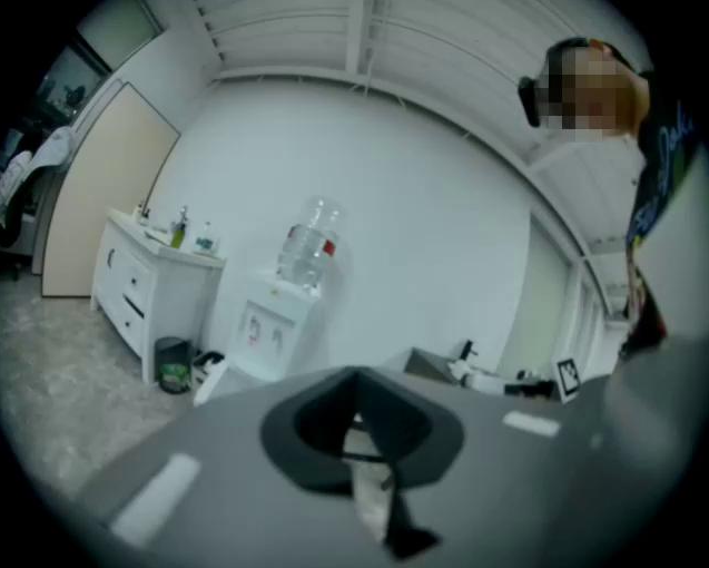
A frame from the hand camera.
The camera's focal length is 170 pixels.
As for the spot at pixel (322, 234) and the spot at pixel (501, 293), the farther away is the spot at pixel (501, 293).
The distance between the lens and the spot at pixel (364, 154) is 107.9 centimetres.
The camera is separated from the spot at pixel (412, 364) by 95.4 centimetres.
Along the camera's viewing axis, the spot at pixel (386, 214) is 106.8 centimetres out.
